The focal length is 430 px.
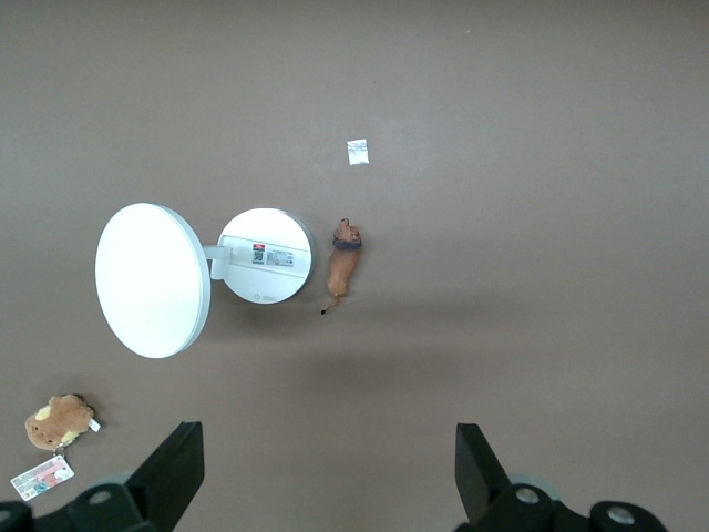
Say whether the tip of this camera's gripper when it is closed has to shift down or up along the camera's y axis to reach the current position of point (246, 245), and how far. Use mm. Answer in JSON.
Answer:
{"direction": "up", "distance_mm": 93}

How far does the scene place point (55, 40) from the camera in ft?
1.765

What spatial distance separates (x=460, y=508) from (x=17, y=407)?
2.102 ft

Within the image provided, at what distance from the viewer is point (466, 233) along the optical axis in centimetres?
54.5

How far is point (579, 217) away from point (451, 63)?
0.248 metres

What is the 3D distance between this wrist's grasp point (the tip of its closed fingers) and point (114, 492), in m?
0.077

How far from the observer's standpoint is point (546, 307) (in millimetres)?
551

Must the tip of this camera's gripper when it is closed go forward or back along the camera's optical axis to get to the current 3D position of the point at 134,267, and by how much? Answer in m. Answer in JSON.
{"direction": "forward", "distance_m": 0.162}

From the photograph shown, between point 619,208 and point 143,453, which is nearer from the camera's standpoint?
point 619,208

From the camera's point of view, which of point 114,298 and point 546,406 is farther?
point 546,406

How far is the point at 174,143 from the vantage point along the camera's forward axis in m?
0.547

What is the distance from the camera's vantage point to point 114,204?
1.842 ft

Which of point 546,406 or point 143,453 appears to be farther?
point 143,453

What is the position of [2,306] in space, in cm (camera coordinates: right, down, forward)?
(-48.9, 4.9, 58.7)

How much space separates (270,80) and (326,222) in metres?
0.188

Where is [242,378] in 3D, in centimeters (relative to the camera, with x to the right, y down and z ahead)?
(-15.8, 14.7, 58.4)

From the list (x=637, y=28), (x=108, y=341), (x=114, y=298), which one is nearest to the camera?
(x=114, y=298)

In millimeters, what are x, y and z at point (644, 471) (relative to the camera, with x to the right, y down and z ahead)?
(385, 270, 573)

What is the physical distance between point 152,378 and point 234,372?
0.117 m

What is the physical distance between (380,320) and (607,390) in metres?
0.313

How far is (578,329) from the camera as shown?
55.3cm

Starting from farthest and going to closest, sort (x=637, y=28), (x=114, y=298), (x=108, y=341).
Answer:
(x=108, y=341) > (x=637, y=28) > (x=114, y=298)

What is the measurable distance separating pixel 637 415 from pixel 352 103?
1.802 feet

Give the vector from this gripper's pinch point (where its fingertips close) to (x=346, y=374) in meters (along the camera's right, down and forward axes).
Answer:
(-0.005, 0.076, 0.411)

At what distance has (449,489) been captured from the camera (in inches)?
23.20

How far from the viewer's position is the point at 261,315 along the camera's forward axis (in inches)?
22.49

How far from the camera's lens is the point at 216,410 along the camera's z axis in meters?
0.591
